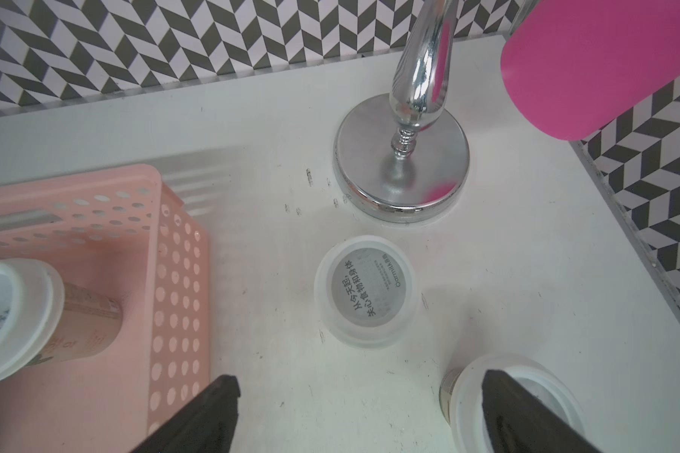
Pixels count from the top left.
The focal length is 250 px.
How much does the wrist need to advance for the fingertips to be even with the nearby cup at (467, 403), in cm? 3.0 centimetres
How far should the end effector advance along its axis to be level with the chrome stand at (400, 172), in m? 0.204 metres
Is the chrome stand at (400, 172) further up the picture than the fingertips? Yes
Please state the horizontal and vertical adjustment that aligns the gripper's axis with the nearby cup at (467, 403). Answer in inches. 2.8 inches to the right, then 2.3 inches down
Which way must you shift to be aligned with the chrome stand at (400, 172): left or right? Right
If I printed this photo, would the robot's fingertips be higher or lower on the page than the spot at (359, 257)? Lower
